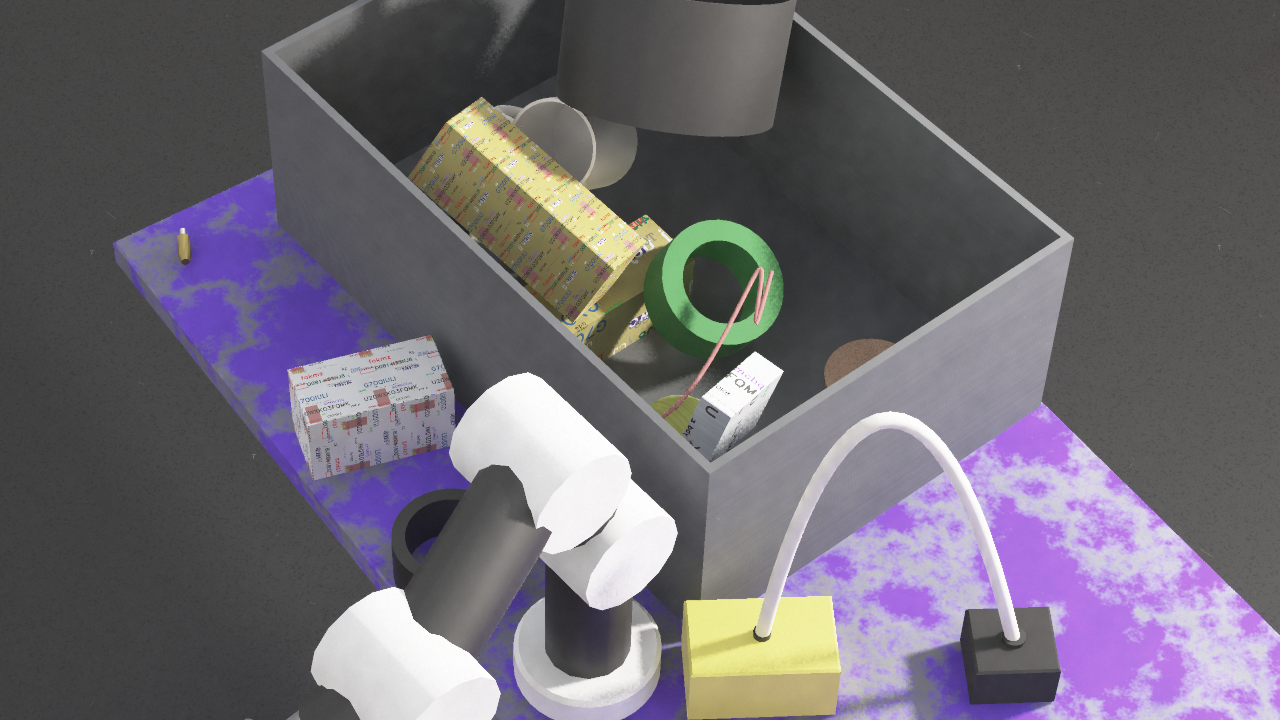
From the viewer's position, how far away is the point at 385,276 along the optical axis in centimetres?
262.7

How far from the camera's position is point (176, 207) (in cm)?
370.1

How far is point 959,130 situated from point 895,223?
1.175 m

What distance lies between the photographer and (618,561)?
2.266 meters

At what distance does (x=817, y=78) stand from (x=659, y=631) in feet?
1.736

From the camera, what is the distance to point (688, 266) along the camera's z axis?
8.727 ft

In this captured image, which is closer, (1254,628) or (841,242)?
(1254,628)

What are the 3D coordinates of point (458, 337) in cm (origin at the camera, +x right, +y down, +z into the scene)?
(-15.6, -1.9, 256.6)

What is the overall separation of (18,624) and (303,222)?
801 mm

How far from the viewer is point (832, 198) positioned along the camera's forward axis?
2741 mm

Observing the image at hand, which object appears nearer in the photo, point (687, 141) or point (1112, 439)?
point (687, 141)

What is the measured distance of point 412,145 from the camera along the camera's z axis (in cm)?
281.9

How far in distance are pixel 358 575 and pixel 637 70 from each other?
1005mm

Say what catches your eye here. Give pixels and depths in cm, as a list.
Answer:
- box [526,209]: 255.0 cm

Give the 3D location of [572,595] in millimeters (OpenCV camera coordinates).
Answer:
(-53, 183, 2323)

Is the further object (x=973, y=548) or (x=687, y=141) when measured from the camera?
(x=687, y=141)

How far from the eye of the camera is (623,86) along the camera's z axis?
253.0 cm

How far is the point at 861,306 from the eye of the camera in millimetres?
2717
